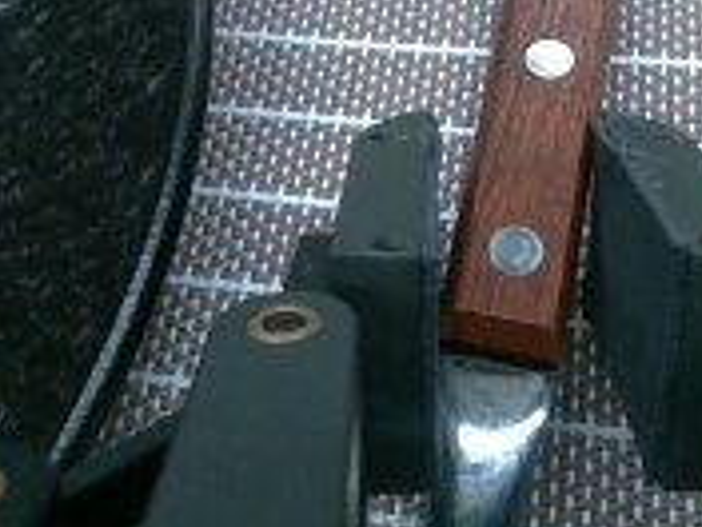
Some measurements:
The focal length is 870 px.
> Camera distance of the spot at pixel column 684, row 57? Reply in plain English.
I'd say 0.114 m.
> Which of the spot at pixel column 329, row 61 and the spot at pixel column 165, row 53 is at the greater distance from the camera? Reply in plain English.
The spot at pixel column 329, row 61 is farther.
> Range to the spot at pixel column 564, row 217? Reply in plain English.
I'd estimate 0.090 m.
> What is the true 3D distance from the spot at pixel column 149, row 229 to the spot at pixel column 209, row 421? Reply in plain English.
I get 0.032 m.
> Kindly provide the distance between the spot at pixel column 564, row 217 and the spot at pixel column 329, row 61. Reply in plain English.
Close to 0.048 m.
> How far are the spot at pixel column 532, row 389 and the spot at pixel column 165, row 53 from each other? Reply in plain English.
They're about 0.054 m apart.
